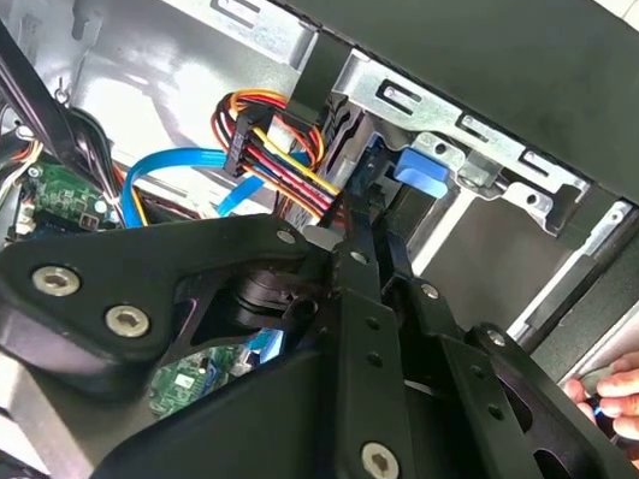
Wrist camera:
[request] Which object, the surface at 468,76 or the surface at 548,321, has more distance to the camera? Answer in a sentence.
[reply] Measured from the camera, the farther of the surface at 468,76 and the surface at 548,321 is the surface at 548,321.
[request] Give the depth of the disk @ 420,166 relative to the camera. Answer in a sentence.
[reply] Measured from the camera, the disk @ 420,166 is 14.8 centimetres away.
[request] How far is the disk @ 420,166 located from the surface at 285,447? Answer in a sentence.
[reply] The disk @ 420,166 and the surface at 285,447 are 10.3 centimetres apart.
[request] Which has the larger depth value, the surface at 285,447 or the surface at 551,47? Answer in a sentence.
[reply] In terms of distance to the camera, between the surface at 285,447 and the surface at 551,47 the larger belongs to the surface at 551,47.
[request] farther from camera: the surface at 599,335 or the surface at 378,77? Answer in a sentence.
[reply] Between the surface at 599,335 and the surface at 378,77, the object deeper in the scene is the surface at 599,335.
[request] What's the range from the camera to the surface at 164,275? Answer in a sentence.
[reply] By my estimate, the surface at 164,275 is 8.1 centimetres from the camera.
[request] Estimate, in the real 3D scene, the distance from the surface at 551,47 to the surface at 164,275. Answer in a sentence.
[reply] A string stretched from the surface at 551,47 to the surface at 164,275 would measure 10.8 centimetres.
